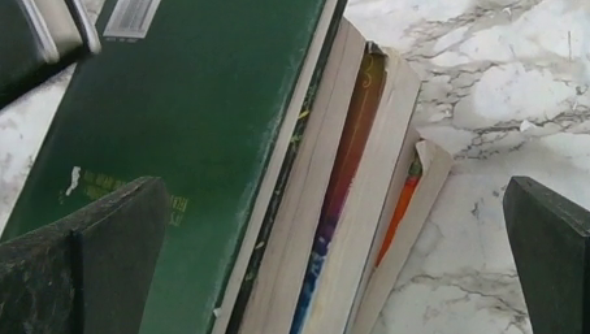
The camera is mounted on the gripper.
Seen from the camera, the surface at column 218, row 272 lies at a depth of 8 inches.
When the surface at column 9, row 333 and the surface at column 144, row 225 are compared by distance to the camera, the closer is the surface at column 9, row 333.
The camera is separated from the surface at column 178, row 299 by 8 inches.
